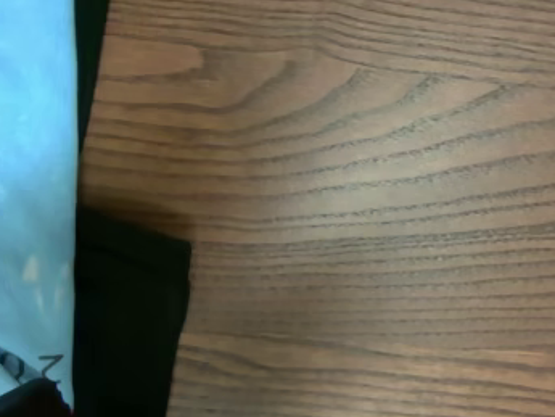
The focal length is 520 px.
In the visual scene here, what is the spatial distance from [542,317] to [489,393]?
0.139ft

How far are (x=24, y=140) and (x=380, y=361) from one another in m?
0.176

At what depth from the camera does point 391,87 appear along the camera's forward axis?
22.7 cm

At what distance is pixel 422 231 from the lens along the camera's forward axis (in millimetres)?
228

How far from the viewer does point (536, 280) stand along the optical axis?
22.9cm

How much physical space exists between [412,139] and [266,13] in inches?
3.26

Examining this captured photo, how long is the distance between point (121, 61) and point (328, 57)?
0.288 feet

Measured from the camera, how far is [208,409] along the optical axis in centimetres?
23.1

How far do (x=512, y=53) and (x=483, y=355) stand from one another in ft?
0.445

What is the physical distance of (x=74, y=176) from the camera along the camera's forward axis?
0.218 metres

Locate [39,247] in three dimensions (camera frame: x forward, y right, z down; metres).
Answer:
(0.214, -0.094, 0.016)

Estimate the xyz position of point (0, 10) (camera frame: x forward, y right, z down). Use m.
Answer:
(0.217, -0.110, -0.079)

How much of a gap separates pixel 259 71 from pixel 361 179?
64mm

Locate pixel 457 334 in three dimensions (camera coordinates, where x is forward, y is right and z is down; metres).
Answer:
(0.230, 0.082, 0.057)

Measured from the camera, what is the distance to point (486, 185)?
0.747ft

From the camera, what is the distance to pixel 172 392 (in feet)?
0.757

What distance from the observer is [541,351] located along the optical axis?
0.754 ft

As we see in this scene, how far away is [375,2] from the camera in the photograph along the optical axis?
0.226m
